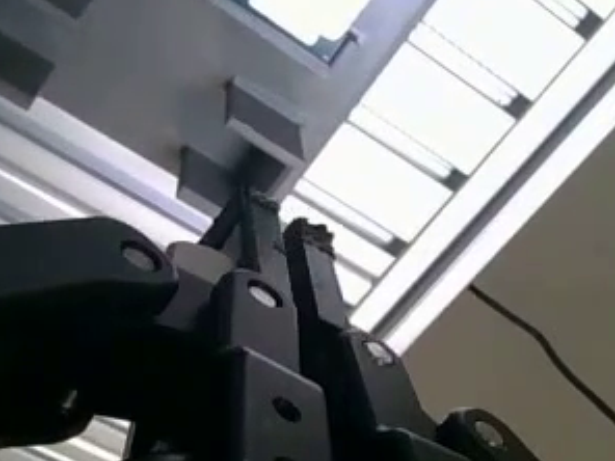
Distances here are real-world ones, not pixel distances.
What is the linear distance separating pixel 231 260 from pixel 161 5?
19.6 cm

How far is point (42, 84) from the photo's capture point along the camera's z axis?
297 mm

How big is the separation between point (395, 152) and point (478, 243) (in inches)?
2.32

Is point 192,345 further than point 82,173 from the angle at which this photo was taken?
No

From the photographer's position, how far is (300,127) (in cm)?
33.3

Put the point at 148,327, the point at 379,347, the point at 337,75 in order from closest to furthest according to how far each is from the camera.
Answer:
1. the point at 148,327
2. the point at 379,347
3. the point at 337,75

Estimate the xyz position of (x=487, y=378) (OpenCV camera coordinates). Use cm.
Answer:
(32.4, 27.1, 150.7)

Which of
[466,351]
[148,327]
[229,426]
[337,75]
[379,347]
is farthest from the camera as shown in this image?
[466,351]

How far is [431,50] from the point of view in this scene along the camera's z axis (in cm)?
33.2

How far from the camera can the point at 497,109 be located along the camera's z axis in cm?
34.6

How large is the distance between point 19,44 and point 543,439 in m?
1.48

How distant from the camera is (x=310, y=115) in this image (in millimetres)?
332

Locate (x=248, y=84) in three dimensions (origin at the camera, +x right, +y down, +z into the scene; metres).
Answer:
(-0.023, -0.057, 0.323)

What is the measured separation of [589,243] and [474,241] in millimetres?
1086

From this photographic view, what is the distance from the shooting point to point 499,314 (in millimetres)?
1441

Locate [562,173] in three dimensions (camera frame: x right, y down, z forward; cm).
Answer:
(10.7, -2.4, 35.9)

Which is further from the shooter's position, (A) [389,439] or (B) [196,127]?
(B) [196,127]

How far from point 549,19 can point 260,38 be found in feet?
0.37

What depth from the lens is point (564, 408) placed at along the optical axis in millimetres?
1554

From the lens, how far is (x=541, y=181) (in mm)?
361

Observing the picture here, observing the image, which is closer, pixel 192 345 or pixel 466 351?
pixel 192 345

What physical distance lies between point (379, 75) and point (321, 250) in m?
0.19

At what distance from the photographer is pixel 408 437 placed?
0.322 ft
